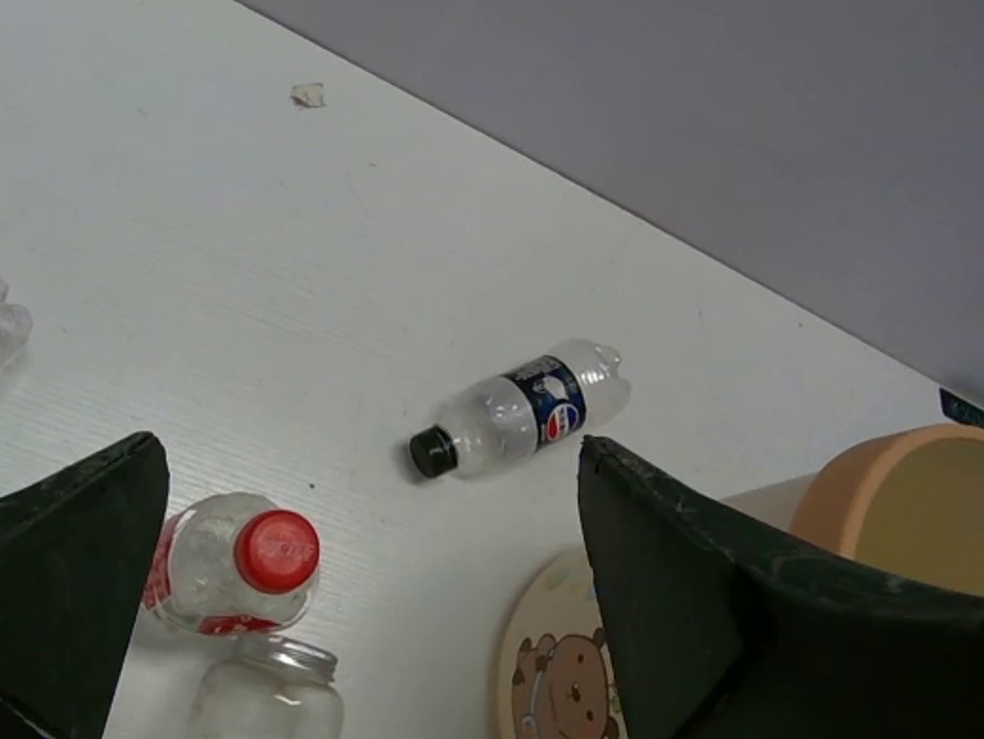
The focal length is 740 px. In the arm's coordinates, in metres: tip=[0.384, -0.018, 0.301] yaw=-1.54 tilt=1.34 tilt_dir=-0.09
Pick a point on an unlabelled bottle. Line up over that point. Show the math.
Unlabelled bottle: at (259, 736)
Going straight down, the gripper lands at: (180, 575)
Gap right in the picture ≈ 0.053 m
Gap up in the picture ≈ -0.061 m
Picture right, in the arm's axes = (cos(yaw), sin(yaw)) = (cos(-1.54), sin(-1.54)) = (0.031, -1.000)
Picture up, in the arm's axes = (-sin(yaw), cos(yaw)) = (1.000, 0.031)
Move = gap right × picture right + gap up × picture up = 0.053 × (0.031, -1.000) + (-0.061) × (1.000, 0.031) = (-0.059, -0.055) m
Target = tip + move = (0.384, -0.018) + (-0.059, -0.055) = (0.325, -0.073) m
Length of the move = √((-0.059)² + (-0.055)²) = 0.081 m
Lined up already (within 0.02 m)? 0.081 ≥ 0.02, so no
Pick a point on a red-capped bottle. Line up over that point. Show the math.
Red-capped bottle: at (233, 562)
Going straight down, the gripper lands at: (180, 575)
Gap right in the picture ≈ 0.013 m
Gap up in the picture ≈ 0.002 m
Picture right, in the arm's axes = (cos(yaw), sin(yaw)) = (cos(-1.54), sin(-1.54)) = (0.031, -1.000)
Picture up, in the arm's axes = (-sin(yaw), cos(yaw)) = (1.000, 0.031)
Move = gap right × picture right + gap up × picture up = 0.013 × (0.031, -1.000) + 0.002 × (1.000, 0.031) = (0.002, -0.013) m
Target = tip + move = (0.384, -0.018) + (0.002, -0.013) = (0.386, -0.031) m
Length of the move = √(0.002² + (-0.013)²) = 0.013 m
Lined up already (within 0.02 m)? 0.013 < 0.02, so yes
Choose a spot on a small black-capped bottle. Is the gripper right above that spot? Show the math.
Small black-capped bottle: at (520, 418)
Going straight down, the gripper lands at: (180, 575)
Gap right in the picture ≈ 0.204 m
Gap up in the picture ≈ 0.117 m
Picture right, in the arm's axes = (cos(yaw), sin(yaw)) = (cos(-1.54), sin(-1.54)) = (0.031, -1.000)
Picture up, in the arm's axes = (-sin(yaw), cos(yaw)) = (1.000, 0.031)
Move = gap right × picture right + gap up × picture up = 0.204 × (0.031, -1.000) + 0.117 × (1.000, 0.031) = (0.123, -0.200) m
Target = tip + move = (0.384, -0.018) + (0.123, -0.200) = (0.507, -0.218) m
Length of the move = √(0.123² + (-0.200)²) = 0.235 m
Lined up (within 0.02 m)? 0.235 ≥ 0.02, so no
